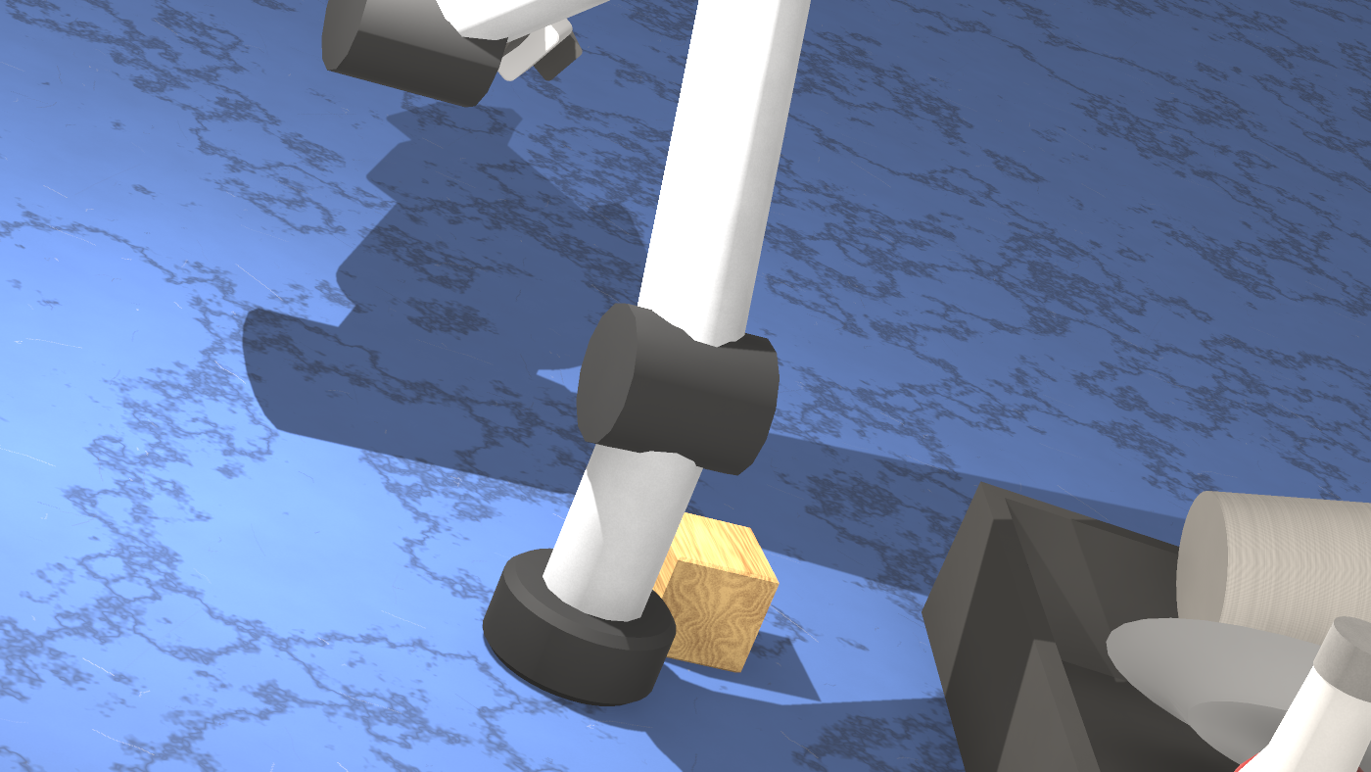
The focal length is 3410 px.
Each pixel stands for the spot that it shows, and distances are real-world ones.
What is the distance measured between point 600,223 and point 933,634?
465mm

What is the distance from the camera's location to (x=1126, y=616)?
1669mm

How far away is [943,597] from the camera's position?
5.400 ft

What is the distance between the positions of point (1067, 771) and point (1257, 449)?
731 millimetres

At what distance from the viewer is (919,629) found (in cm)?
165.4

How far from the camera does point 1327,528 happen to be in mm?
1601

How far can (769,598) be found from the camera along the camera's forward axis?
151.8 centimetres

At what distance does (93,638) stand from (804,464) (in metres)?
0.540

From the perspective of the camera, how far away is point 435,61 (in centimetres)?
147.7

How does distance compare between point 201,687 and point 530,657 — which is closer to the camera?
point 201,687

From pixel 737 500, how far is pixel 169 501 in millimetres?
345

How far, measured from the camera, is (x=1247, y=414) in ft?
7.051

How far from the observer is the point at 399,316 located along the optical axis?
1767mm

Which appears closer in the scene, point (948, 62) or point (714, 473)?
point (714, 473)

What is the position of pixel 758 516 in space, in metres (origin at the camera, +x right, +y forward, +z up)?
(0.037, 1.706, -0.065)

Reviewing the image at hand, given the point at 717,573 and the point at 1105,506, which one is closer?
the point at 717,573

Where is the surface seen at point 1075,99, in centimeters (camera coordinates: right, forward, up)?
(31.1, 271.9, 22.8)
